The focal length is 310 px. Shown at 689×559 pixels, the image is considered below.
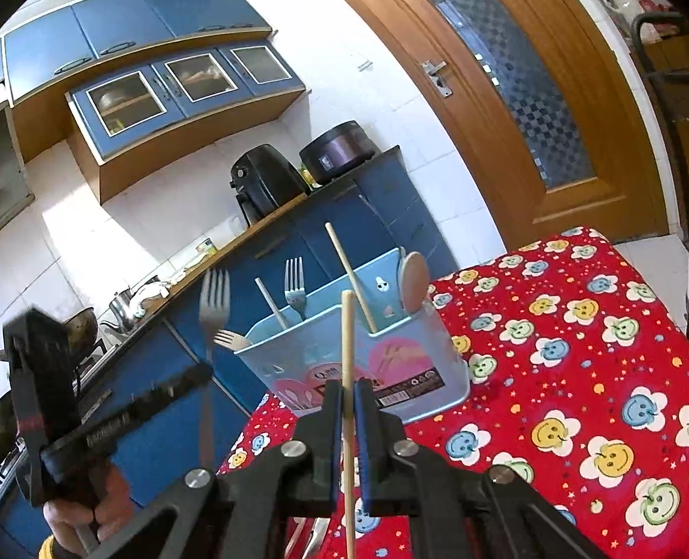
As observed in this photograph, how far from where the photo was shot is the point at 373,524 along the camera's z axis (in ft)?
0.618

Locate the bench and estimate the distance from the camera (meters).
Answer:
[597, 364], 0.186 meters

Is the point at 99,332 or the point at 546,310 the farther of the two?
the point at 99,332

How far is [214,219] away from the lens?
1.292 meters

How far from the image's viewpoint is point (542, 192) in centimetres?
112.0

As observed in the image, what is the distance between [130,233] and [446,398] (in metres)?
1.267

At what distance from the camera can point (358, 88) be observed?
1.319m

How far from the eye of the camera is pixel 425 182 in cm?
145.5

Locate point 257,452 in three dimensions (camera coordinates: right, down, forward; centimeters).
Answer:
(-12.1, 23.5, 36.8)

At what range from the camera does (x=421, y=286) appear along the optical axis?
0.698 ft

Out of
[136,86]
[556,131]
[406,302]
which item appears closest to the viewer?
[406,302]

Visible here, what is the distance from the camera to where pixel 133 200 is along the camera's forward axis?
1057mm

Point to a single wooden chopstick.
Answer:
(348,344)

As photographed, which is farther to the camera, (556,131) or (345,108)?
(345,108)

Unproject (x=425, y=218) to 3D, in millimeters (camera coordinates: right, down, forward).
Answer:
(398, -303, 1482)

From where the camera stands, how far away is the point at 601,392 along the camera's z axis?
0.538 ft

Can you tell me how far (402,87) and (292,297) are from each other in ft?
4.300

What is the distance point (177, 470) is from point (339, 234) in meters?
0.875

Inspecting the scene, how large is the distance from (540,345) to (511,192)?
47.11 inches
